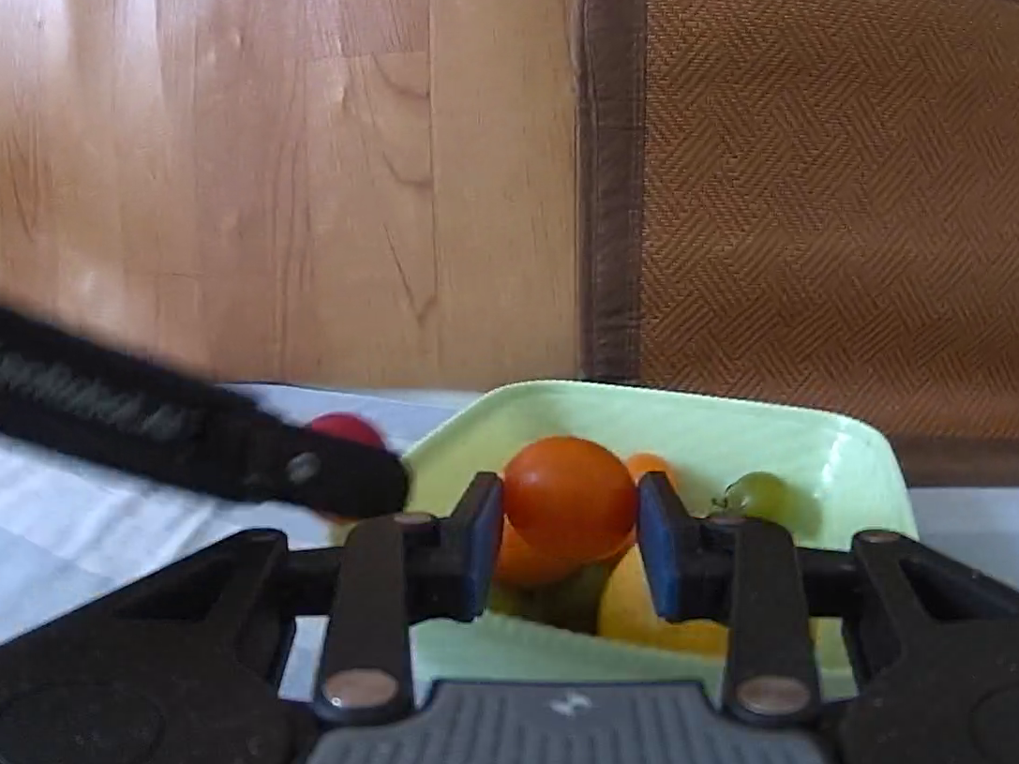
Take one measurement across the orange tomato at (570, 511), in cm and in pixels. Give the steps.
True size ≈ 2.5 cm
Endpoints: (570, 437), (570, 560)
Size in pixels = 560 - 437 = 123 px
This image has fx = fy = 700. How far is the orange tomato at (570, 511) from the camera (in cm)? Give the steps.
Distance = focal length × true size / size in pixels = 700 × 2.5 / 123 = 14.2 cm
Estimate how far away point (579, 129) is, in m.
0.381
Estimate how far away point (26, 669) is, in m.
0.047
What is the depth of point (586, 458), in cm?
13.8
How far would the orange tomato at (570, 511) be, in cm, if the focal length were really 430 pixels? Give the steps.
Distance = focal length × true size / size in pixels = 430 × 2.5 / 123 = 8.7 cm
